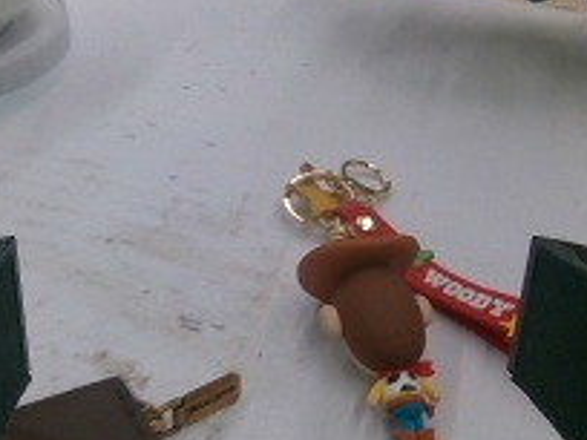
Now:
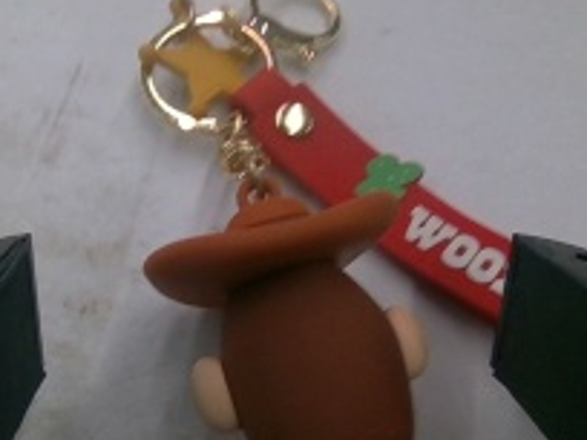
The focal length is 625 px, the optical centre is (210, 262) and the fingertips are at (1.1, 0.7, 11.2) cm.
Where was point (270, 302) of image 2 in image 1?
[359, 278]
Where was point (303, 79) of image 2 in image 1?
[371, 206]
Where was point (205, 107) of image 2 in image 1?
[319, 215]
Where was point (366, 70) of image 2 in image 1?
[404, 211]
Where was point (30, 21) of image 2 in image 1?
[220, 170]
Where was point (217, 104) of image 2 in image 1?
[325, 215]
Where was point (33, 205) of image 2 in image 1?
[226, 251]
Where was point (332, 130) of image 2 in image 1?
[386, 230]
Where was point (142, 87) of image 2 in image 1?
[282, 205]
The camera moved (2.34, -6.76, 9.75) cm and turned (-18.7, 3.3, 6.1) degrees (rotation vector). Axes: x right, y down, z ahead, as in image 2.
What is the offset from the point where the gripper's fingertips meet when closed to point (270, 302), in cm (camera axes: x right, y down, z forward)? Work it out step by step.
In image 1: (359, 278)
Lens distortion: small
Corrected for the turn = (359, 278) rotated by (18.7, -3.3, -6.1) degrees = (317, 55)
Disparity in y = 55 - 302 = -247 px
Pixels from centre = 55 - 262 = -207 px
Depth = (focal length × move down - pixels from centre × move ahead) / disparity = (625 × (-6.76) - (-207) × 9.75) / (-247) = (-4225 - (-2018.25)) / (-247) = -2206.75 / (-247) = 8.9 cm
Right of the camera = (x - centre x) × depth / focal length = (270 - 210) × 8.9 / 625 = 0.9 cm
Down from the camera = (y - centre y) × depth / focal length = (302 - 262) × 8.9 / 625 = 0.6 cm
From the fingertips = (right, down, depth) - fingertips = (0.9, 0.6, 8.9) - (1.1, 0.7, 11.2) = (-0.2, -0.1, -2.3) cm
Between the fingers? yes
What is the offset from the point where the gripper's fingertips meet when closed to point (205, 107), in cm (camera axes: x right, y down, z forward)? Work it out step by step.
In image 1: (319, 215)
Lens distortion: small
Corrected for the turn = (319, 215) rotated by (18.7, -3.3, -6.1) degrees = (272, -12)
Disparity in y = -12 - 107 = -119 px
Pixels from centre = -12 - 262 = -274 px
Depth = (focal length × move down - pixels from centre × move ahead) / disparity = (625 × (-6.76) - (-274) × 9.75) / (-119) = (-4225 - (-2671.5)) / (-119) = -1553.5 / (-119) = 13.1 cm
Right of the camera = (x - centre x) × depth / focal length = (205 - 210) × 13.1 / 625 = -0.1 cm
Down from the camera = (y - centre y) × depth / focal length = (107 - 262) × 13.1 / 625 = -3.2 cm
From the fingertips = (right, down, depth) - fingertips = (-0.1, -3.2, 13.1) - (1.1, 0.7, 11.2) = (-1.2, -3.9, 1.9) cm
Between the fingers? no
